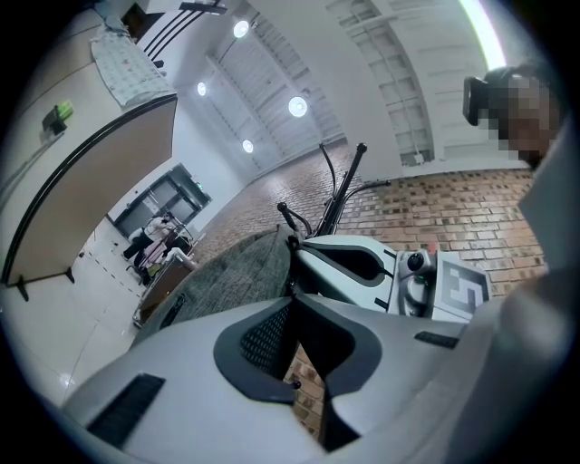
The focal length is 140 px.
From where the picture was taken, the spot at pixel (260, 120) is about three hundred eighty-one centimetres away.
As the crow flies, the spot at pixel (260, 120) to the spot at pixel (335, 245) is five hundred thirty-five centimetres.
The distance from the spot at pixel (401, 245) to the spot at pixel (176, 190) is five hundred twenty-two centimetres.
In the comparison between the spot at pixel (401, 245) and the spot at pixel (320, 167), the closer to the camera is the spot at pixel (401, 245).
In camera coordinates, the spot at pixel (265, 270) has a depth of eleven centimetres.
Relative to the camera, the spot at pixel (176, 190) sits at a depth of three hundred forty-four centimetres.
The spot at pixel (245, 184) and the spot at pixel (335, 245) differ in depth, and the closer of them is the spot at pixel (335, 245).
